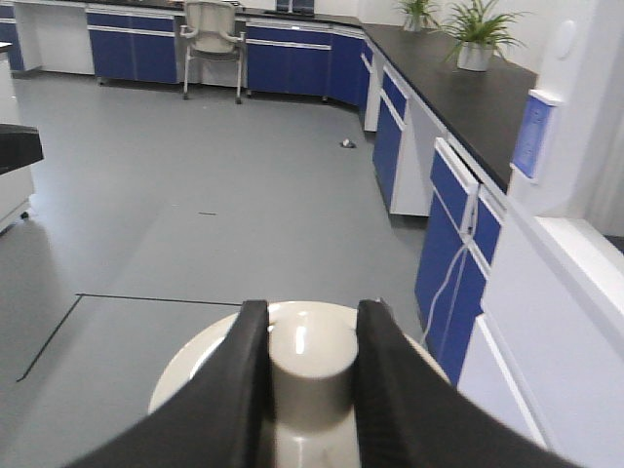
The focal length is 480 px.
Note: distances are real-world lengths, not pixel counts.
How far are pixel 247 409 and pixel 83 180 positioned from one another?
2.921 m

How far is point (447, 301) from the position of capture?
143.8cm

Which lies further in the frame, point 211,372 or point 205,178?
point 205,178

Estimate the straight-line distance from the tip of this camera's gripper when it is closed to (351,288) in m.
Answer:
1.887

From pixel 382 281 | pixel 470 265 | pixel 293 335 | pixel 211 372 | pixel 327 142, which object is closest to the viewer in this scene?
pixel 211 372

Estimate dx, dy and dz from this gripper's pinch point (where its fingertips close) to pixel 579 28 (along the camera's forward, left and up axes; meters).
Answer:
(0.461, -0.316, 0.260)

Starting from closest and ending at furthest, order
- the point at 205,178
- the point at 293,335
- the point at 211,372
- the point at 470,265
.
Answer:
the point at 211,372
the point at 293,335
the point at 470,265
the point at 205,178

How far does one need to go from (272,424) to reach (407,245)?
2.272 meters

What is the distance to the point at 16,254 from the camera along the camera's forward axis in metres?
1.992

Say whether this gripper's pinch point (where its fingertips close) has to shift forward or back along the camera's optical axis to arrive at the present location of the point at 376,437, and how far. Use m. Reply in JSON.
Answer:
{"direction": "back", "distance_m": 0.027}

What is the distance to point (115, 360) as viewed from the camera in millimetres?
1525

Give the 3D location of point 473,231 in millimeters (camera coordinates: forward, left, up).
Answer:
(1240, -407, -30)

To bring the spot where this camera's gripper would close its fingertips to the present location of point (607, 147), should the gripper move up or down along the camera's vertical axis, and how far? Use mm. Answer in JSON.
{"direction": "up", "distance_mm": 121}

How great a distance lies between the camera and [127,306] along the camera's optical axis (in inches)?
69.19

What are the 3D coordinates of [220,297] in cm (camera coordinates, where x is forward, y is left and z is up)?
(185.2, 36.0, -30.0)

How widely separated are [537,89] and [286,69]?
4.041 metres

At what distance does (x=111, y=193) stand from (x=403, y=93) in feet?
5.230

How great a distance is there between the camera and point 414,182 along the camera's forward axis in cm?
236.9

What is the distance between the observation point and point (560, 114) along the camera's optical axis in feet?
2.029

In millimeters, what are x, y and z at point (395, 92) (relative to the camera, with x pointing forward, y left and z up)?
(2470, -413, 655)

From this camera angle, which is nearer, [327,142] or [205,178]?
[205,178]

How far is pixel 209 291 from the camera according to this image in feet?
6.177

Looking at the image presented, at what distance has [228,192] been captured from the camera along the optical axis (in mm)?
2704

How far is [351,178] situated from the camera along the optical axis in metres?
3.036

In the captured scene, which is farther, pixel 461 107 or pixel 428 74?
pixel 428 74

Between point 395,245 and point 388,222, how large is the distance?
0.752ft

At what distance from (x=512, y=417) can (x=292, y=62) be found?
4.163 meters
